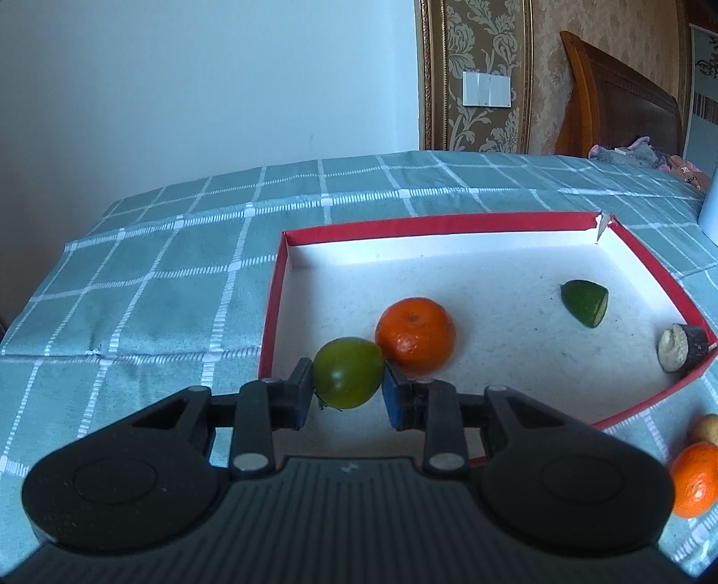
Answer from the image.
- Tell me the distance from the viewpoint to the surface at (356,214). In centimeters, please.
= 35.3
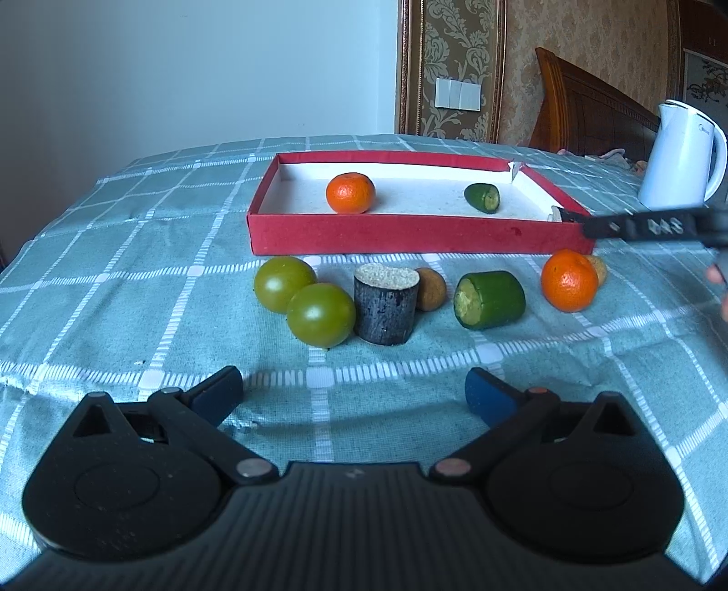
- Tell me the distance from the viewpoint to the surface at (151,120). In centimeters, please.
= 66.8
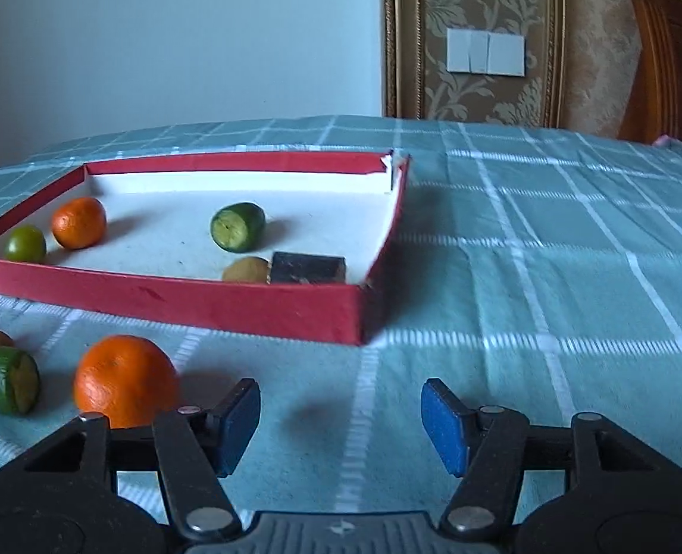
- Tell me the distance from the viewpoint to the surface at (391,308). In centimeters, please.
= 23.6
